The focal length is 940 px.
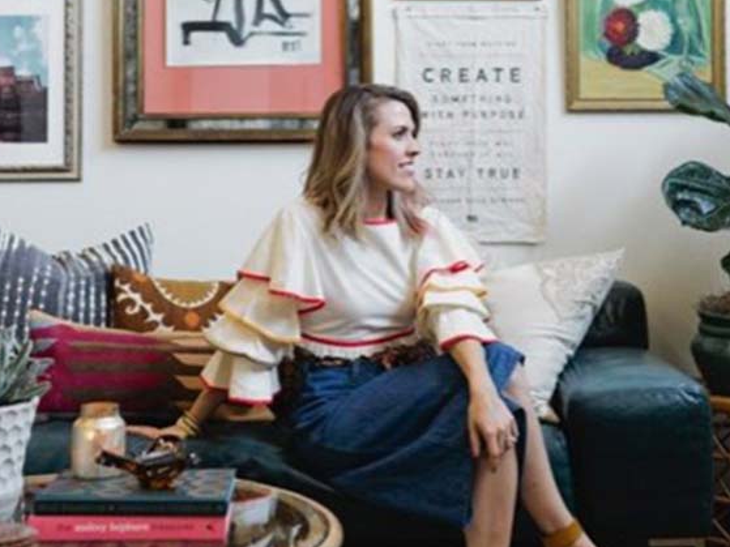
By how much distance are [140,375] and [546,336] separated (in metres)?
0.90

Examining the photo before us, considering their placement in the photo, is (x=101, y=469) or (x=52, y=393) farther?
(x=52, y=393)

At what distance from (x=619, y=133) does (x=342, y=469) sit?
139 centimetres

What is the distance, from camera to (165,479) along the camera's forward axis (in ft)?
4.03

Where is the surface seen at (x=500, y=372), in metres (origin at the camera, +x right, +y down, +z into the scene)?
(0.25, 0.18, 1.73)

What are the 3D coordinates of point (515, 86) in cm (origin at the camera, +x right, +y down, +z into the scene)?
(42, -52, 262)

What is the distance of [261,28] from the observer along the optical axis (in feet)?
8.58

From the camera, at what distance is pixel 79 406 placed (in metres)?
2.02

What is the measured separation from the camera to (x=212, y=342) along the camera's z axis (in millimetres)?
1838

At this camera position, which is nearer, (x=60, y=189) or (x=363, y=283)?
(x=363, y=283)

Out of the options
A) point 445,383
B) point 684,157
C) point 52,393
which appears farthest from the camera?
point 684,157

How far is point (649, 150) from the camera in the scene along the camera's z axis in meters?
2.64

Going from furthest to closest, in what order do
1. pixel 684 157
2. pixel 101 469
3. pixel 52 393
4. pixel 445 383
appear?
pixel 684 157
pixel 52 393
pixel 445 383
pixel 101 469

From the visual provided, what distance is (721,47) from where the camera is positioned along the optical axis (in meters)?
2.62

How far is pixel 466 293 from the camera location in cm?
184

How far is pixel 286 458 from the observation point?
1838 mm

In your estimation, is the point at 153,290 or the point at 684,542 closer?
the point at 684,542

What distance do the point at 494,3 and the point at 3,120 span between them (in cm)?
141

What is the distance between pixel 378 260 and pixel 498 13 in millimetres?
1052

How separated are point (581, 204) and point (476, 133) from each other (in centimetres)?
36

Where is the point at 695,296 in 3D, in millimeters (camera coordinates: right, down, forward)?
(935, 66, 2650)

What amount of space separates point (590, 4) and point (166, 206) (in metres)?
1.31

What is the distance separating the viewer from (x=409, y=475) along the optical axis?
5.50 feet
